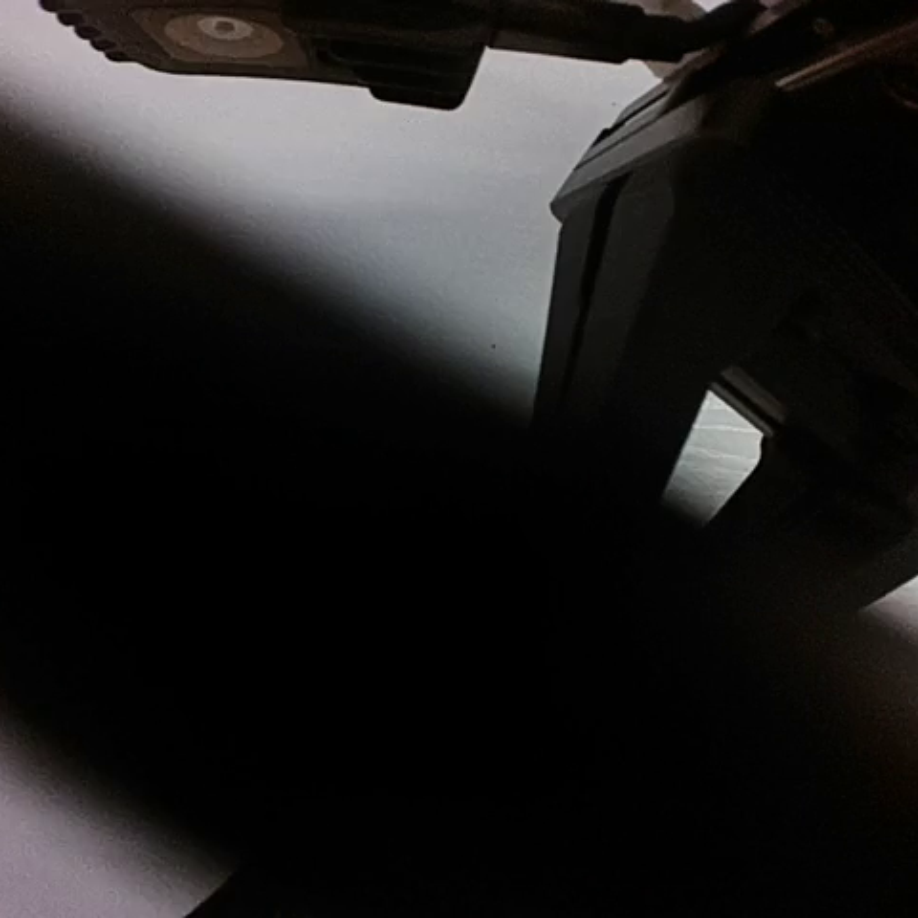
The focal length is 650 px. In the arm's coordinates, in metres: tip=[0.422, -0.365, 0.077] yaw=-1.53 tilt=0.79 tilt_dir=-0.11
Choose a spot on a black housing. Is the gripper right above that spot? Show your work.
Black housing: at (800, 385)
Where the gripper would land: (450, 739)
Error right in the image: about 0.030 m
Error up in the image: about 0.049 m
Image right, in the arm's axes = (cos(yaw), sin(yaw)) = (cos(-1.53), sin(-1.53)) = (0.041, -0.999)
Image up, in the arm's axes = (-sin(yaw), cos(yaw)) = (0.999, 0.041)
Move = error right * image right + error up * image up = 0.030 * (0.041, -0.999) + 0.049 * (0.999, 0.041) = (0.050, -0.028) m
Goal = tip + move = (0.422, -0.365) + (0.050, -0.028) = (0.472, -0.393) m
Distance to move = sqrt(0.050^2 + (-0.028)^2) = 0.057 m
Lined up (within 0.02 m)? 0.057 >= 0.02, so no
